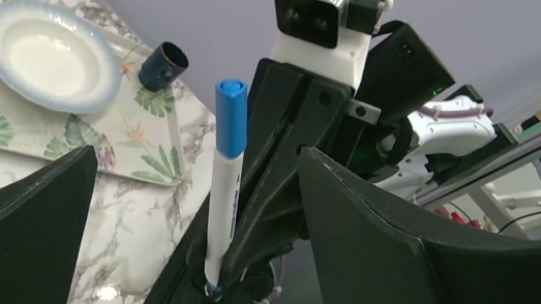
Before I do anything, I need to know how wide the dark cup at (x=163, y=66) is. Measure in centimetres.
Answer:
6.1 cm wide.
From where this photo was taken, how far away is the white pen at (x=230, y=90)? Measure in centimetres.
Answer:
It's roughly 15.3 cm from the lens.
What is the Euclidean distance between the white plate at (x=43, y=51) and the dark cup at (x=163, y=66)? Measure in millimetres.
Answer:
I get 197 mm.
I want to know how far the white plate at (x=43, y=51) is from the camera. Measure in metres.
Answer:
About 0.612 m.
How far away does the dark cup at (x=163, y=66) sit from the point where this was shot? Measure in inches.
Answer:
Close to 27.9 in.
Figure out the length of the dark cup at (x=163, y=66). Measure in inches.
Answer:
I'd guess 3.7 in.
